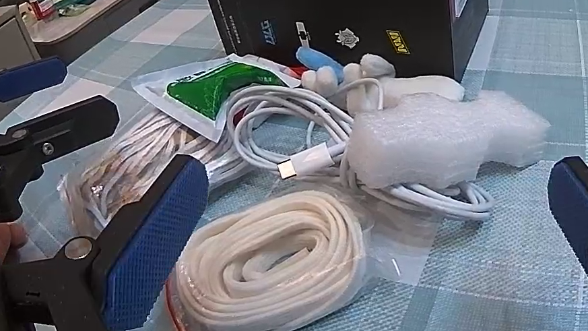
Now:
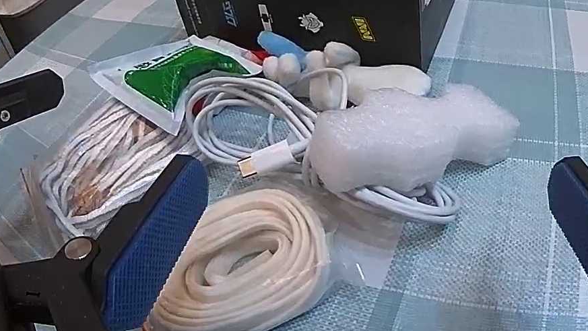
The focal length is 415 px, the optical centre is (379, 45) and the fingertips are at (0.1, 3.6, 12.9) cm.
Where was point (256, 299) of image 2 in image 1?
[291, 294]
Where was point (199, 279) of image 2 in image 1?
[236, 276]
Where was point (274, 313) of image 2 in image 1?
[309, 308]
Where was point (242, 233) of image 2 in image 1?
[281, 232]
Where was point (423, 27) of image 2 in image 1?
[455, 39]
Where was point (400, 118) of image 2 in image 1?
[436, 117]
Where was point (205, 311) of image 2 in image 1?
[239, 305]
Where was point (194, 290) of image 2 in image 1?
[230, 286]
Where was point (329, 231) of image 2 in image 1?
[366, 228]
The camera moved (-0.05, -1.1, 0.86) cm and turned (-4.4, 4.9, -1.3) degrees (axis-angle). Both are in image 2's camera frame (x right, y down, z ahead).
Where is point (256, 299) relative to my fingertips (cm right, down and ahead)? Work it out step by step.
Same point in image 1: (291, 294)
Lens distortion: too large to triangulate
Depth by eye ≈ 11.8 cm
Right of the camera ≈ -4.2 cm
Down from the camera ≈ 8.7 cm
From the fingertips = (right, down, depth) − fingertips = (-4.2, 8.7, 11.8) − (0.1, 3.6, 12.9) = (-4.3, 5.1, -1.1) cm
Between the fingers? no
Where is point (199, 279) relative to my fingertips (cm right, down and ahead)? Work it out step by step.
Same point in image 1: (236, 276)
Lens distortion: too large to triangulate
Depth by eye ≈ 12.7 cm
Right of the camera ≈ -6.8 cm
Down from the camera ≈ 8.8 cm
From the fingertips = (right, down, depth) − fingertips = (-6.8, 8.8, 12.7) − (0.1, 3.6, 12.9) = (-6.9, 5.2, -0.2) cm
Between the fingers? no
